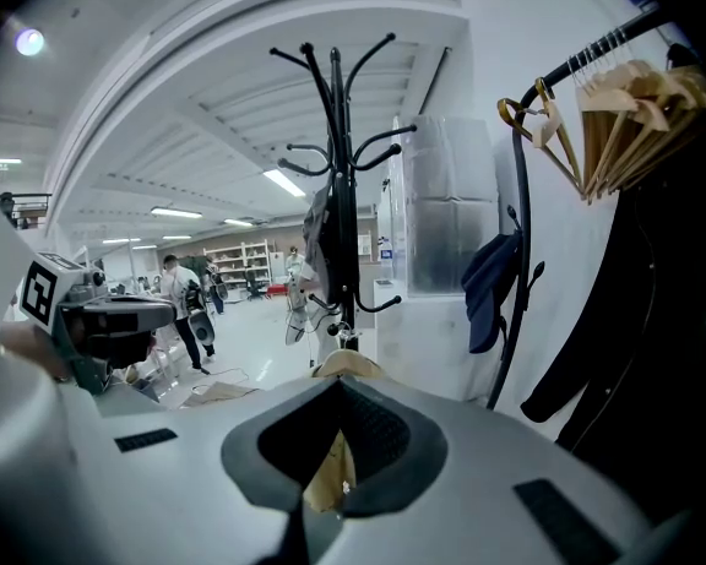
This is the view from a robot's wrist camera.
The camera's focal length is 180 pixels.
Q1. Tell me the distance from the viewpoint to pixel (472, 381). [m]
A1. I'd say 0.648 m.

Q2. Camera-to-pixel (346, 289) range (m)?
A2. Its depth is about 0.414 m.

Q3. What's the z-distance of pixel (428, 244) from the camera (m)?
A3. The depth is 0.616 m.

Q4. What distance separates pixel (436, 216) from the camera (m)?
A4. Close to 0.594 m.

